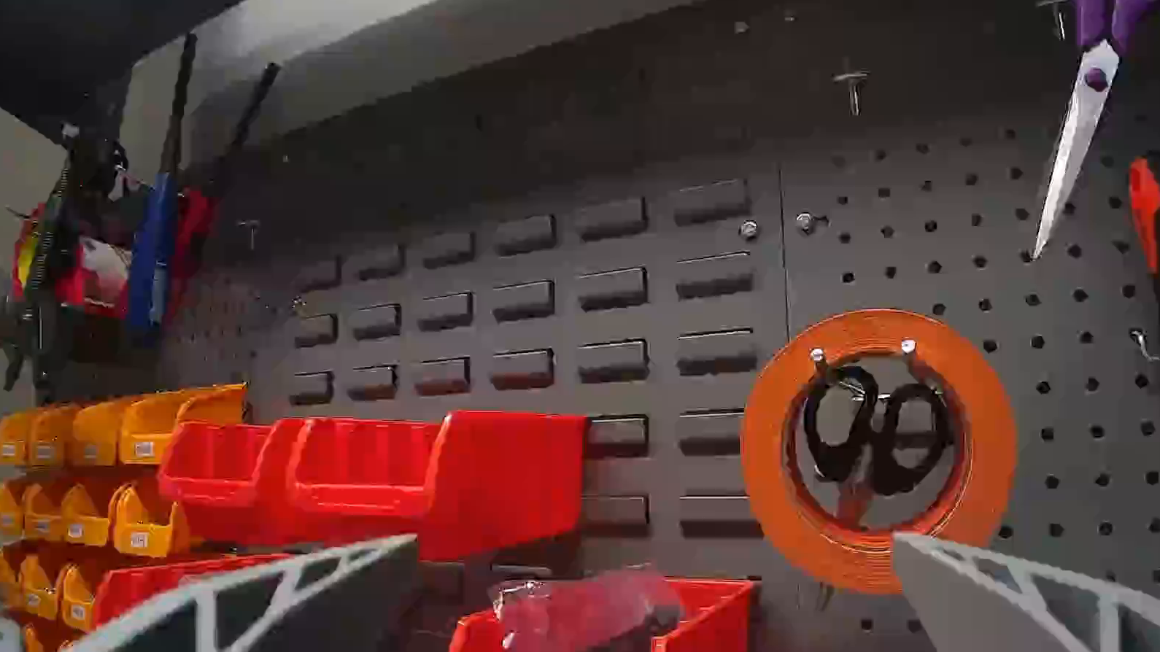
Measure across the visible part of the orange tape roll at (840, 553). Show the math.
Actual size ≈ 11.4 cm
Edges: (755, 514), (998, 378)
Apparent size = √((998 - 755)² + (514 - 378)²) = 278 px
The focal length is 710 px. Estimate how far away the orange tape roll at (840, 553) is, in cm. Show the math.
Distance = focal length × actual size / apparent size = 710 × 11.4 / 278 = 29.1 cm
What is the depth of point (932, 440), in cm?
37.6
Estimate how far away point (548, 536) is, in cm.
43.2
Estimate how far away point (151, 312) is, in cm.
54.6
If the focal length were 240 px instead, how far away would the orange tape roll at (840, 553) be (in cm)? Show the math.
Distance = focal length × actual size / apparent size = 240 × 11.4 / 278 = 9.8 cm
